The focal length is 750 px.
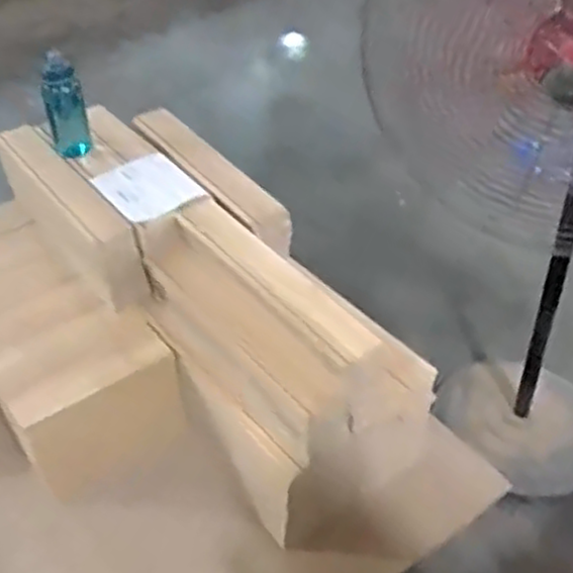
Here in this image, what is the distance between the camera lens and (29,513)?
1.415 m

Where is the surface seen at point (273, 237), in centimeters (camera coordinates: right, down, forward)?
(-2.8, -10.1, 155.9)

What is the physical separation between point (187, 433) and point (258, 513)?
0.214m

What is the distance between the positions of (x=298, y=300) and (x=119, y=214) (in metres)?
0.418

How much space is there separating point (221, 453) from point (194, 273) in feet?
1.183

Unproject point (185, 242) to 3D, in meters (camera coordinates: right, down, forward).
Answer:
(-0.207, -0.091, 1.529)

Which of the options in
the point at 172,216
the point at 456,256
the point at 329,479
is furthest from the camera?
the point at 456,256

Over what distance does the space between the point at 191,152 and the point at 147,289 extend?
1.283 feet

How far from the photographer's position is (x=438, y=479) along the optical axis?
5.086 ft

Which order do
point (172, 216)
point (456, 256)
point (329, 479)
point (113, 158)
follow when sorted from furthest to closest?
point (456, 256) > point (113, 158) > point (172, 216) > point (329, 479)

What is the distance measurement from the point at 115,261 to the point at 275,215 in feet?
1.119

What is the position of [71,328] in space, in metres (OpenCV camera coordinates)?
(-0.445, 0.088, 1.536)

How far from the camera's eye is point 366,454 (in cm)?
142.7

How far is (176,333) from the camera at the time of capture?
4.950 feet

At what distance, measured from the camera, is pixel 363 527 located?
1.470 metres

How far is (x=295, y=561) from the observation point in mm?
1411

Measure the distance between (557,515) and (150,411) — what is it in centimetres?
84.1

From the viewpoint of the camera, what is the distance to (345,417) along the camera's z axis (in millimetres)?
1303

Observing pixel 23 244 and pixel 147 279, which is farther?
pixel 23 244

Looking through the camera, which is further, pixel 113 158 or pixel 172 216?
pixel 113 158

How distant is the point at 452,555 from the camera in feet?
4.859

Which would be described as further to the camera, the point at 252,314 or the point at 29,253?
the point at 29,253

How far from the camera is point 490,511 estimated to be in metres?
1.536
